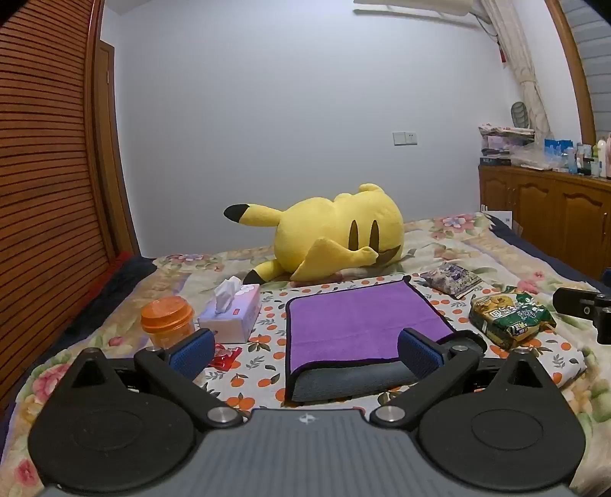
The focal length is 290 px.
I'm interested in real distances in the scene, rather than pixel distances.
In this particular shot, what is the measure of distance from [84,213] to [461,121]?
2239 millimetres

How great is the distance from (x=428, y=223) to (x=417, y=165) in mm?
849

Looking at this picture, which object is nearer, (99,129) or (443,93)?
(99,129)

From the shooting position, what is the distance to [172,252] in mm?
1884

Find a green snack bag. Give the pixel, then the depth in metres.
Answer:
(510, 316), 0.385 metres

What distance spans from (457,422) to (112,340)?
68.4 cm

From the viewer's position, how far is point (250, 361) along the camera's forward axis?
0.453 metres

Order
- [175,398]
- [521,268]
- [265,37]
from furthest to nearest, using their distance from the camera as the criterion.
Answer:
[265,37] → [521,268] → [175,398]

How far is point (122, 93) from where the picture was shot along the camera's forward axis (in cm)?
146.2

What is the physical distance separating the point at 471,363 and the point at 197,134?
1.947 metres

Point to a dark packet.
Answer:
(452, 281)

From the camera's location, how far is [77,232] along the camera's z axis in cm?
66.1

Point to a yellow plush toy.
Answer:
(335,237)

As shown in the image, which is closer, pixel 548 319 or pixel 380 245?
pixel 548 319

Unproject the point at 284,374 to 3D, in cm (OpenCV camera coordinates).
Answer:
(-3.6, 16.7, 41.1)

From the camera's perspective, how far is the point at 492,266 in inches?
27.39

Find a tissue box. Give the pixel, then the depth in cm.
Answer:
(232, 313), 50.2 cm

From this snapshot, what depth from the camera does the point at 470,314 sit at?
1.491 ft

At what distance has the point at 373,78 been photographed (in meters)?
1.556

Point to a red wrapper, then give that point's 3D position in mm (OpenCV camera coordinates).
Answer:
(224, 355), at (-142, 154, 451)

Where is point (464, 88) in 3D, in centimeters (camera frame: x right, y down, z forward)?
(115.1, -129.3, 155.6)

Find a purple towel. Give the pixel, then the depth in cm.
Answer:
(354, 321), 52.9 cm

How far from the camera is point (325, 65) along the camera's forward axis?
4.989ft
